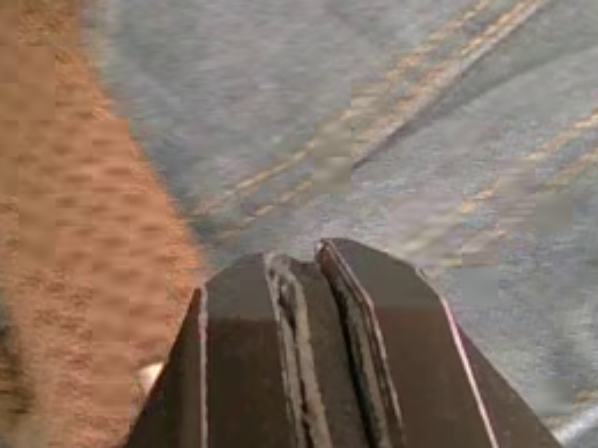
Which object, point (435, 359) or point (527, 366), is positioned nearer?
point (435, 359)

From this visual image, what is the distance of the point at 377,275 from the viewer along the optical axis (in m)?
0.08

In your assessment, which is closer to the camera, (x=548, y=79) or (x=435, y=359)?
(x=435, y=359)

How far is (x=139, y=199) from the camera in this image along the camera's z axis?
144 mm

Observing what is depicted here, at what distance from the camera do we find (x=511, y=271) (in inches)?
6.55

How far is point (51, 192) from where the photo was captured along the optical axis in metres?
0.14

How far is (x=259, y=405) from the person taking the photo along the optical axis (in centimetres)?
6.8

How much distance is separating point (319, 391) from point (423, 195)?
4.34 inches

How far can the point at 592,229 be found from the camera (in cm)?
17.0

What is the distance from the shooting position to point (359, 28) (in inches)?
8.01

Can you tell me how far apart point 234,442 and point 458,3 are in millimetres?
160

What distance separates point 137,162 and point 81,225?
0.01 m

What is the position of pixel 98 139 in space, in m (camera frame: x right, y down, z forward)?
(-0.033, -0.014, 0.147)

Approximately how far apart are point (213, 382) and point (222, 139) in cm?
12.3

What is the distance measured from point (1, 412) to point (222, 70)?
0.09m

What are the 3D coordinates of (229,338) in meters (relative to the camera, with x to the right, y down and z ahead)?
(-0.006, 0.009, 0.074)

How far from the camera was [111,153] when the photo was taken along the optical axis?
0.15 m

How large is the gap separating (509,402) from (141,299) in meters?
0.08

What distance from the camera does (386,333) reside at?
74 mm

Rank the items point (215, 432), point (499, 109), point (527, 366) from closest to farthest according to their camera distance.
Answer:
point (215, 432), point (527, 366), point (499, 109)

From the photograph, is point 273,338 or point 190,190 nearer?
point 273,338

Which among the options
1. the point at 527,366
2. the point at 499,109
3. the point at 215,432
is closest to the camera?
the point at 215,432

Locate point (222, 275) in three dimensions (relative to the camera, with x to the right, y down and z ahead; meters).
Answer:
(-0.007, 0.005, 0.083)
